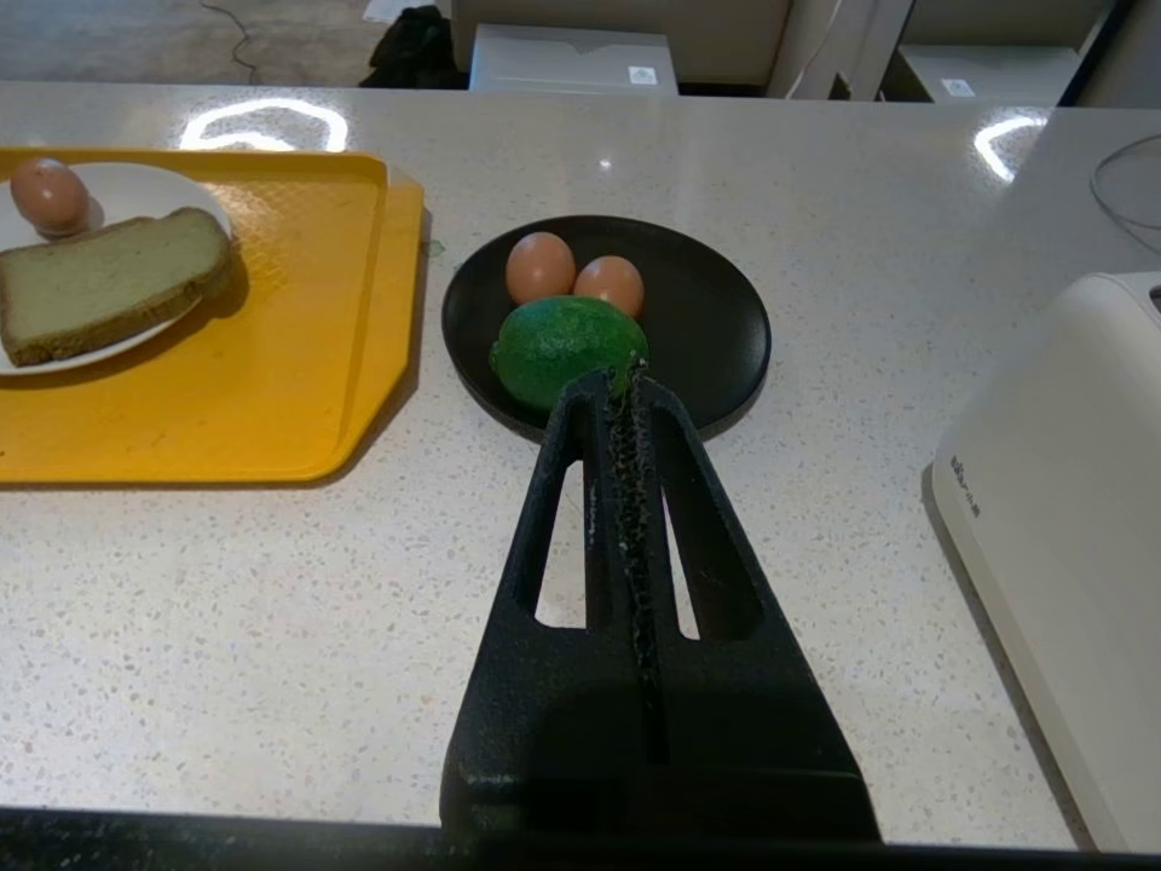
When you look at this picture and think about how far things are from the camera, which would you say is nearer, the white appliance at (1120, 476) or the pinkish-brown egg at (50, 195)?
The white appliance.
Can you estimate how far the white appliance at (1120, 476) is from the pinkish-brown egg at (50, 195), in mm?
It comes to 596 mm.
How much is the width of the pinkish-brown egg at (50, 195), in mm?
It measures about 42 mm.
